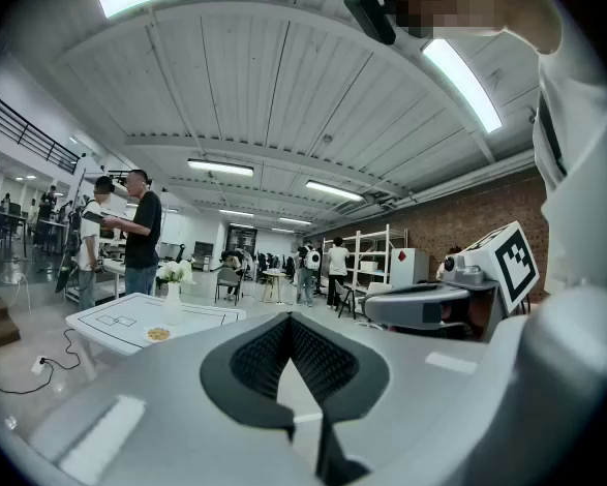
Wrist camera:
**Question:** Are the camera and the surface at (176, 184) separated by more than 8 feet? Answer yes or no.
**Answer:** Yes

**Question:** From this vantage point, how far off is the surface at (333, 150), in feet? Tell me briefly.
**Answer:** Somewhere near 7.7 feet.

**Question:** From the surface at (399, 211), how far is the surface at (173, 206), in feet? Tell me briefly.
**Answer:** Close to 23.5 feet.

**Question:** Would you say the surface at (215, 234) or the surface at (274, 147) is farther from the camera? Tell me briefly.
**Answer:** The more distant is the surface at (215, 234).

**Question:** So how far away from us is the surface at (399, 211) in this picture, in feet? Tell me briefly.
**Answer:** 11.7 feet from the camera.

